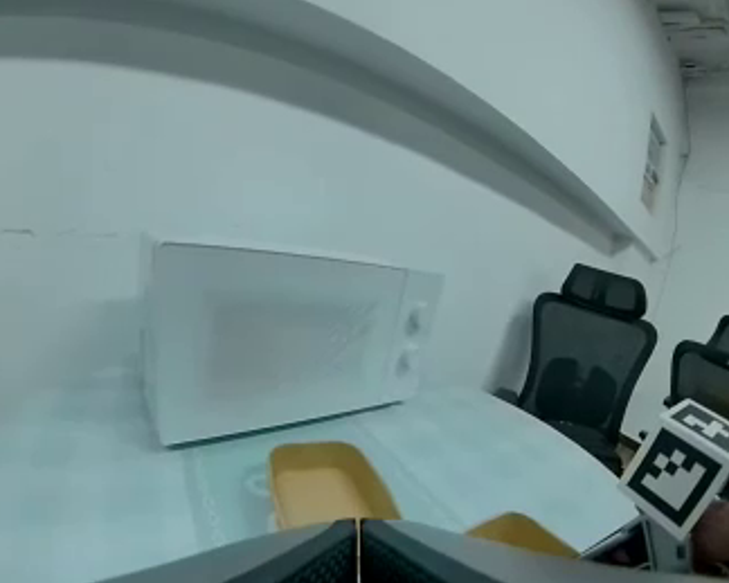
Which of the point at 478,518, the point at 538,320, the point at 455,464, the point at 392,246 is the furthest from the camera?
the point at 538,320

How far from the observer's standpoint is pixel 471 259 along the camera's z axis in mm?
1188

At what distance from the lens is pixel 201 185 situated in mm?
686

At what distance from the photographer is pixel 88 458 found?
0.302 m

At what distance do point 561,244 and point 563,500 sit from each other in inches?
55.79

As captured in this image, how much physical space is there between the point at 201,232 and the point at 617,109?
183.9 cm

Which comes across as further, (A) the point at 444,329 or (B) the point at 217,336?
(A) the point at 444,329

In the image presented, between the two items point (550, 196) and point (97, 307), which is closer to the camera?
point (97, 307)

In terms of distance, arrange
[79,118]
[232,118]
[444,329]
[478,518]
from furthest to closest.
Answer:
1. [444,329]
2. [232,118]
3. [79,118]
4. [478,518]

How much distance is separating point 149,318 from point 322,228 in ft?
1.857

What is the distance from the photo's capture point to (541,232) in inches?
55.78

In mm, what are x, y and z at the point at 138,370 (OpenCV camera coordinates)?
(-421, 134, 545)

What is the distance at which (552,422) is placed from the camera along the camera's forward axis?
120.3cm

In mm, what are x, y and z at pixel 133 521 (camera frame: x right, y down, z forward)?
(-227, 215, 241)

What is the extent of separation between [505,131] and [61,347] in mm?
1331

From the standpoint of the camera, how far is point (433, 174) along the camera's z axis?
3.354 feet

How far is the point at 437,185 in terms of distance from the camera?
1.037m

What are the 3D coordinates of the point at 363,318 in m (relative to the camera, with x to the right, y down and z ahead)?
(-0.001, 0.040, 0.502)

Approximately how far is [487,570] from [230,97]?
2.792ft

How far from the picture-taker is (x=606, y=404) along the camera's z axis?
1.147m

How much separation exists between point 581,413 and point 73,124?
5.808 ft

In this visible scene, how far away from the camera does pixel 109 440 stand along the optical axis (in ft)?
1.129
